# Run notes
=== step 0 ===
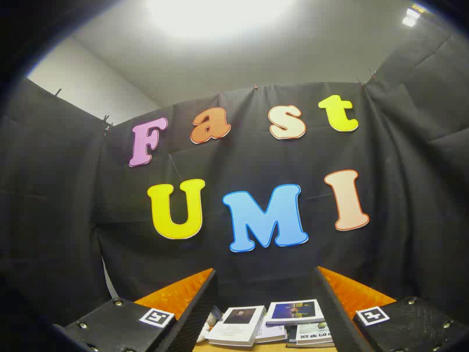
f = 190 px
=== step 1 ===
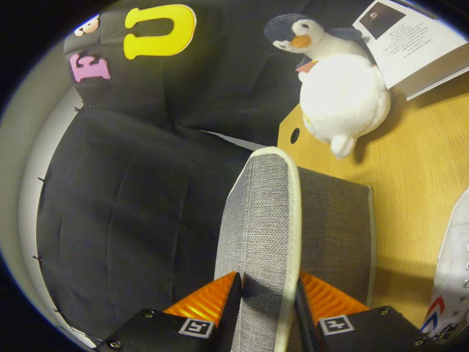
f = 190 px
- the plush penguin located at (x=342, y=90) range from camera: 7.9 in
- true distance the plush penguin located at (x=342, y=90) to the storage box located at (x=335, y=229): 8.0 in
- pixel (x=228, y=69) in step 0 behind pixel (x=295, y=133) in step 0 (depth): 55.1 in
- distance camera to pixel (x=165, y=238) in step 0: 36.0 in
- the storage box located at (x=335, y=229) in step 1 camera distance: 6.7 in
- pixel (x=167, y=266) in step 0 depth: 34.3 in
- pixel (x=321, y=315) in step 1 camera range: 2.4 in
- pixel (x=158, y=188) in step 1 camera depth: 36.8 in
